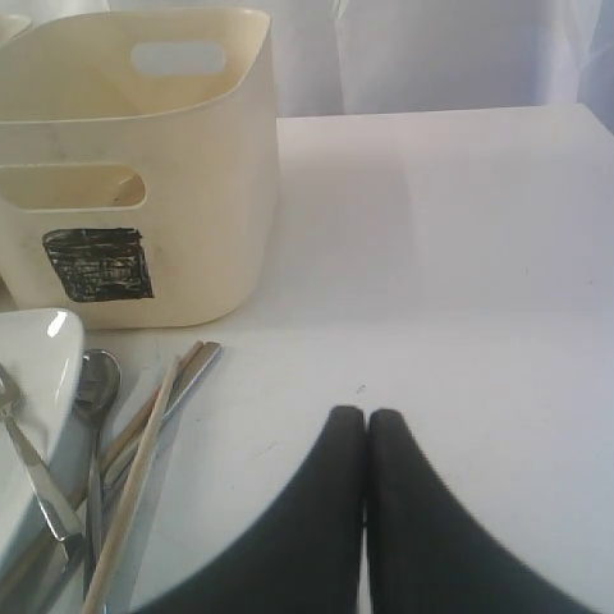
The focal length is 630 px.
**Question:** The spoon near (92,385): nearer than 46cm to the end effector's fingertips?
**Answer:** yes

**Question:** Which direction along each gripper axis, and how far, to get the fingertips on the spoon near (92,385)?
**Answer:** left 14.7cm; down 10.3cm; forward 20.7cm

